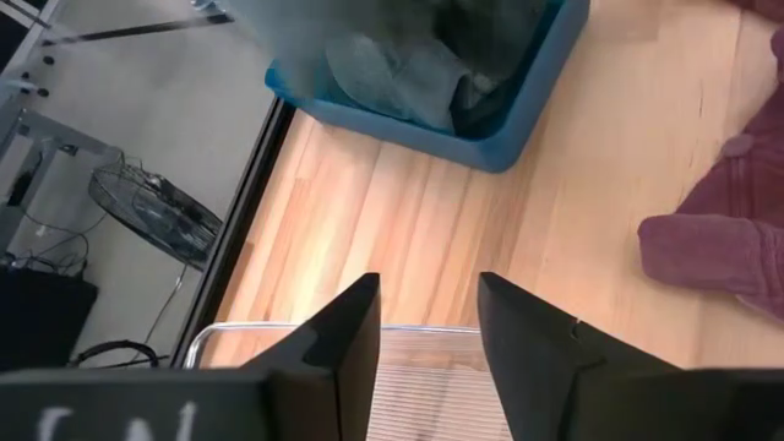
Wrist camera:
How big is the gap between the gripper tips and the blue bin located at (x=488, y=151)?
Measured at the fingertips, my distance to the blue bin located at (x=488, y=151) is 19.0 centimeters.
